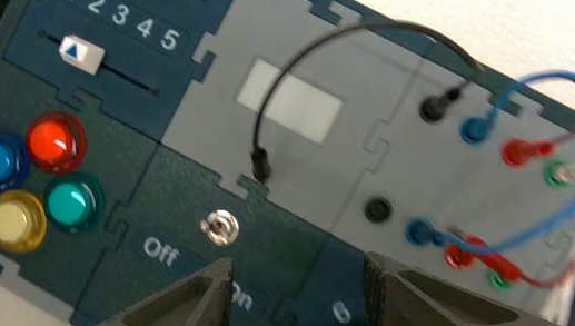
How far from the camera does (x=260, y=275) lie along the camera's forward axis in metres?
0.240

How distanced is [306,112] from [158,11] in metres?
0.094

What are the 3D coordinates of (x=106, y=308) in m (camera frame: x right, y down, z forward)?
(-0.096, 0.077, 0.244)

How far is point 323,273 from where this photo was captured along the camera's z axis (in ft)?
0.783

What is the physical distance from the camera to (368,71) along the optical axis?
0.243 m

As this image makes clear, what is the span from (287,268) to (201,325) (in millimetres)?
149

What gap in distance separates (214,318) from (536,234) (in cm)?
18.7

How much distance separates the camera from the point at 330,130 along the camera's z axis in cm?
24.2

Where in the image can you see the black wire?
(336, 33)

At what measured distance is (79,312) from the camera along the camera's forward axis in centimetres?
24.5

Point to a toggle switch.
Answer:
(218,228)

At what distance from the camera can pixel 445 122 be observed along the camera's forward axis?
23.9cm

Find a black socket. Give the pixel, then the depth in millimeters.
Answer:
[436, 107], 236 millimeters

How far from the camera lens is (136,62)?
0.249m

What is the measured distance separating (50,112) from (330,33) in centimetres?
15.3

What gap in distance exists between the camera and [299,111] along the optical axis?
244 millimetres

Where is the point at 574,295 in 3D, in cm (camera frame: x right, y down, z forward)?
(14.2, 6.6, 23.5)
